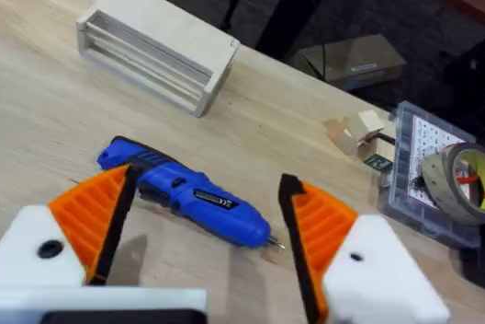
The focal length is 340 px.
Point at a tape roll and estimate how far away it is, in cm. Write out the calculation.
Position in the image: (456, 156)
Opposite edges: (456, 144), (456, 220)
Size in pixels = 220 - 144 = 76 px
Physical size ≈ 9.9 cm
Distance = focal length · physical size / size in pixels = 340 · 9.9 / 76 = 44.3 cm
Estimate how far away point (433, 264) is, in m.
0.44
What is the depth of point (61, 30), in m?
0.45
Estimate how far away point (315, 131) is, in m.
0.49
